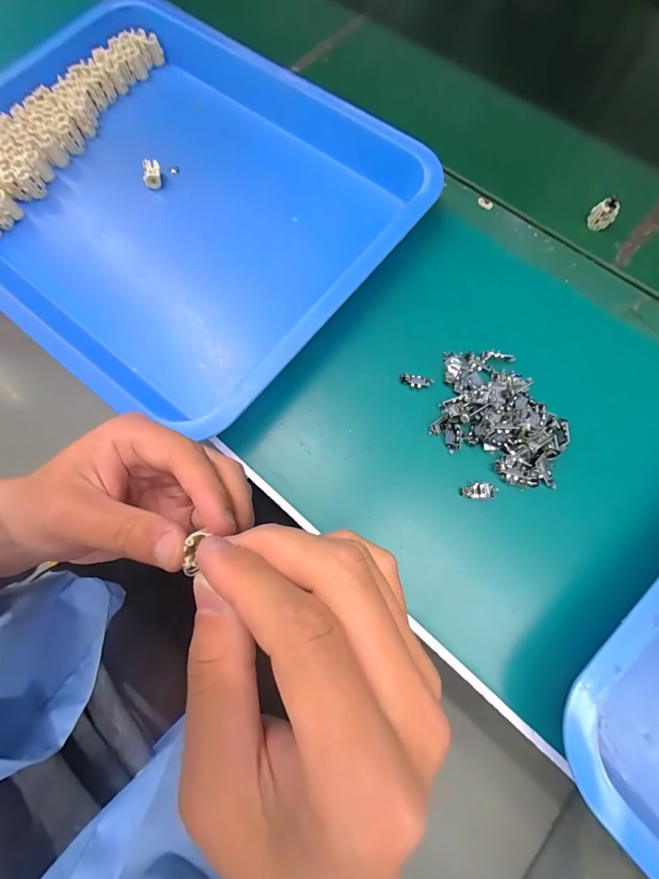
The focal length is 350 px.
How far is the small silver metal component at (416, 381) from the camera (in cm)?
28.5
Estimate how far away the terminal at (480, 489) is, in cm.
25.9
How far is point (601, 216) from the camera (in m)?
0.32
